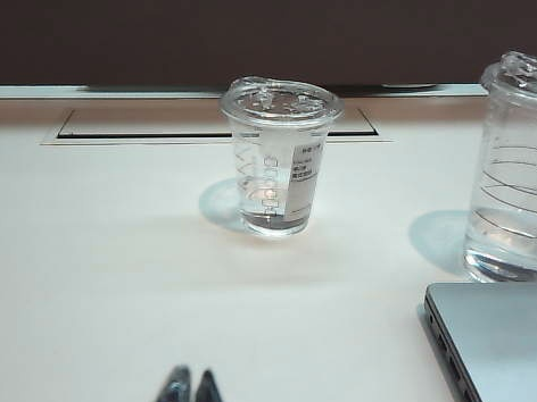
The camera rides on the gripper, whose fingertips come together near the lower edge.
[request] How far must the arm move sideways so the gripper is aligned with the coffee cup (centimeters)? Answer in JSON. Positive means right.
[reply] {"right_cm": 18.3}
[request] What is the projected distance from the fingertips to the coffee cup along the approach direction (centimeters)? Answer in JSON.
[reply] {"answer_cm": 21.6}
